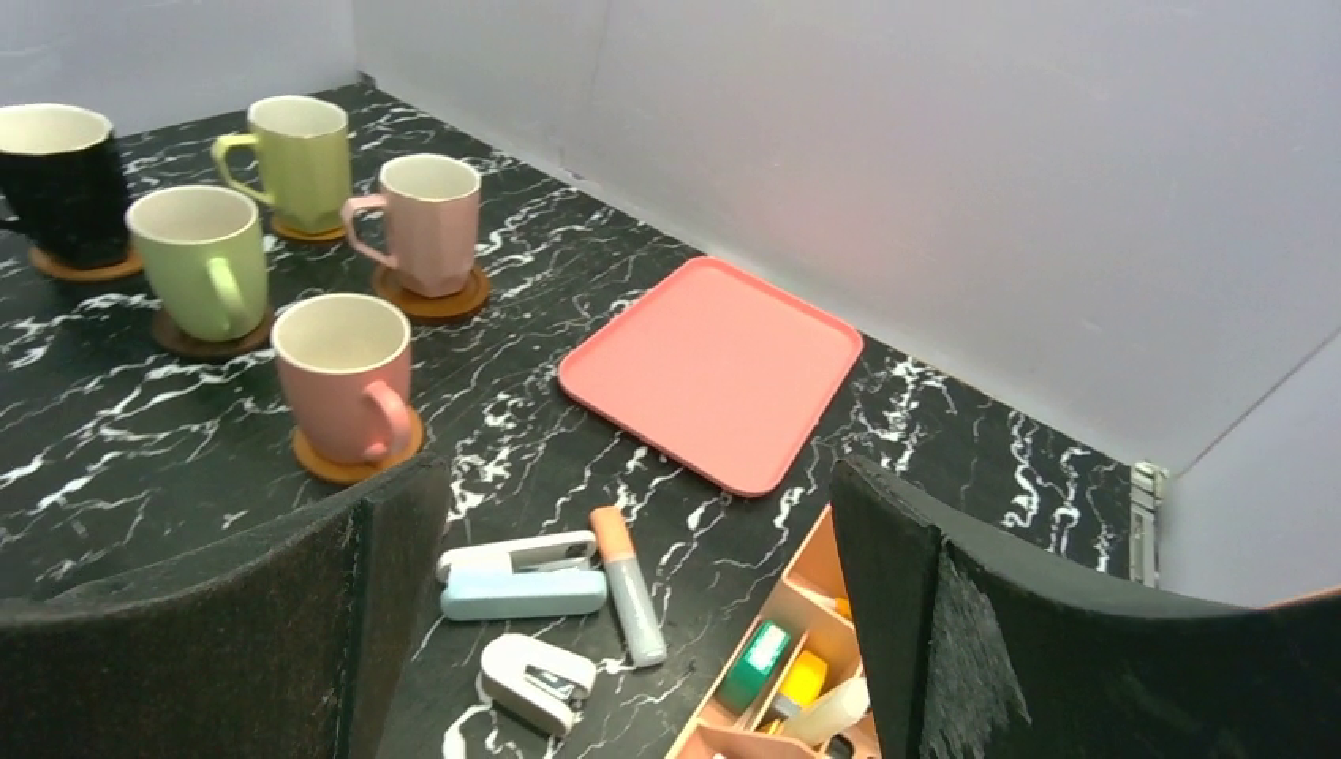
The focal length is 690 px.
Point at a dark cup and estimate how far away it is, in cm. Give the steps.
Position in the image: (62, 181)
Edge pixels: (64, 105), (64, 263)
Apparent size = 263 − 105 = 158 px
Actual size ≈ 12.5 cm
Distance = focal length × actual size / apparent size = 690 × 12.5 / 158 = 54.6 cm
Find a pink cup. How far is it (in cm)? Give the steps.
Position in the image: (426, 198)
Edge pixels: (405, 288), (413, 155)
Apparent size = √((413 − 405)² + (288 − 155)²) = 133 px
Actual size ≈ 11.8 cm
Distance = focal length × actual size / apparent size = 690 × 11.8 / 133 = 61.2 cm
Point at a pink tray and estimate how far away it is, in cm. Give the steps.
Position in the image: (710, 370)
Edge pixels: (625, 310), (815, 425)
Apparent size = √((815 − 625)² + (425 − 310)²) = 222 px
Actual size ≈ 22.3 cm
Distance = focal length × actual size / apparent size = 690 × 22.3 / 222 = 69.3 cm
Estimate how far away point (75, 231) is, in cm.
54.6
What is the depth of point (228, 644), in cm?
7.5
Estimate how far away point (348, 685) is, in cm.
10.3
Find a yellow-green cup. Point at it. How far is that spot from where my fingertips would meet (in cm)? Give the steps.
Where the fingertips would meet: pixel (635, 468), depth ≈ 14.9 cm
Yellow-green cup: pixel (193, 222), depth ≈ 53.4 cm
Ahead = object depth − fingertip depth = 53.4 − 14.9 = 38.5 cm
Right of the fingertips ≈ -36.8 cm
Down from the fingertips ≈ -14.7 cm
Total distance = √(ahead² + right² + down²) = √(38.5² + (-36.8)² + (-14.7)²) = 55.3 cm
